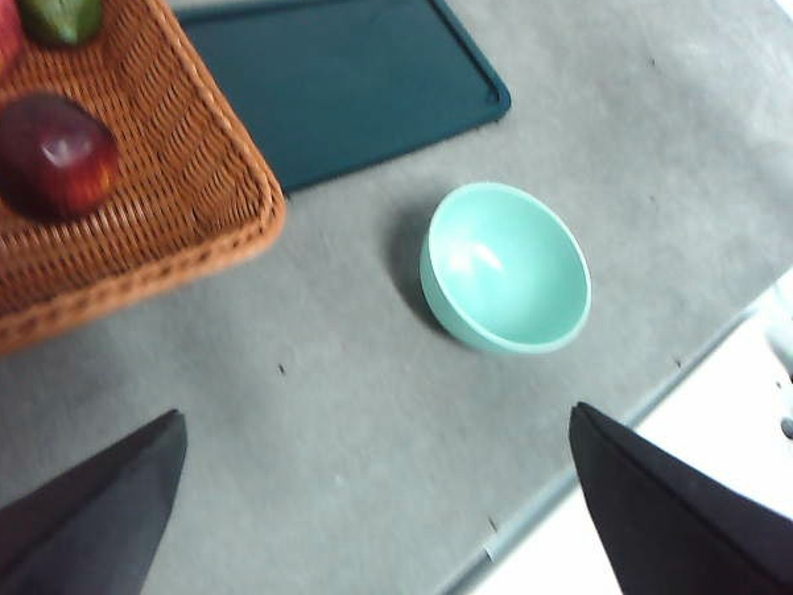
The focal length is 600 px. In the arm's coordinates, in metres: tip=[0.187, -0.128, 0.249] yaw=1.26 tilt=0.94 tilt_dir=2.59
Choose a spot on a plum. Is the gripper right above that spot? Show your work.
Plum: pixel (52, 155)
Going straight down, the gripper lands at: (247, 559)
Offset right in the image ≈ -0.122 m
Offset up in the image ≈ 0.169 m
Image right, in the arm's axes = (cos(yaw), sin(yaw)) = (cos(1.26), sin(1.26)) = (0.306, 0.952)
Image up, in the arm's axes = (-sin(yaw), cos(yaw)) = (-0.952, 0.306)
Move = offset right × image right + offset up × image up = -0.122 × (0.306, 0.952) + 0.169 × (-0.952, 0.306) = (-0.198, -0.064) m
Goal = tip + move = (0.187, -0.128) + (-0.198, -0.064) = (-0.011, -0.192) m
Length of the move = √((-0.198)² + (-0.064)²) = 0.208 m
Lined up (within 0.02 m)? 0.208 ≥ 0.02, so no
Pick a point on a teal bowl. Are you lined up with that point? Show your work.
Teal bowl: pixel (506, 268)
Going straight down, the gripper lands at: (247, 559)
Offset right in the image ≈ 0.169 m
Offset up in the image ≈ 0.202 m
Image right, in the arm's axes = (cos(yaw), sin(yaw)) = (cos(1.26), sin(1.26)) = (0.306, 0.952)
Image up, in the arm's axes = (-sin(yaw), cos(yaw)) = (-0.952, 0.306)
Move = offset right × image right + offset up × image up = 0.169 × (0.306, 0.952) + 0.202 × (-0.952, 0.306) = (-0.141, 0.223) m
Goal = tip + move = (0.187, -0.128) + (-0.141, 0.223) = (0.046, 0.095) m
Length of the move = √((-0.141)² + 0.223²) = 0.264 m
Lined up (within 0.02 m)? 0.264 ≥ 0.02, so no
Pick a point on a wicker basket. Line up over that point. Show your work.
Wicker basket: pixel (158, 186)
Going straight down, the gripper lands at: (247, 559)
Offset right in the image ≈ -0.079 m
Offset up in the image ≈ 0.207 m
Image right, in the arm's axes = (cos(yaw), sin(yaw)) = (cos(1.26), sin(1.26)) = (0.306, 0.952)
Image up, in the arm's axes = (-sin(yaw), cos(yaw)) = (-0.952, 0.306)
Move = offset right × image right + offset up × image up = -0.079 × (0.306, 0.952) + 0.207 × (-0.952, 0.306) = (-0.221, -0.012) m
Goal = tip + move = (0.187, -0.128) + (-0.221, -0.012) = (-0.034, -0.140) m
Length of the move = √((-0.221)² + (-0.012)²) = 0.221 m
Lined up already (within 0.02 m)? 0.221 ≥ 0.02, so no
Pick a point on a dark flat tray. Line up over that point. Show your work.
Dark flat tray: pixel (345, 73)
Going straight down, the gripper lands at: (247, 559)
Offset right in the image ≈ 0.036 m
Offset up in the image ≈ 0.354 m
Image right, in the arm's axes = (cos(yaw), sin(yaw)) = (cos(1.26), sin(1.26)) = (0.306, 0.952)
Image up, in the arm's axes = (-sin(yaw), cos(yaw)) = (-0.952, 0.306)
Move = offset right × image right + offset up × image up = 0.036 × (0.306, 0.952) + 0.354 × (-0.952, 0.306) = (-0.326, 0.143) m
Goal = tip + move = (0.187, -0.128) + (-0.326, 0.143) = (-0.139, 0.015) m
Length of the move = √((-0.326)² + 0.143²) = 0.356 m
Lined up already (within 0.02 m)? 0.356 ≥ 0.02, so no
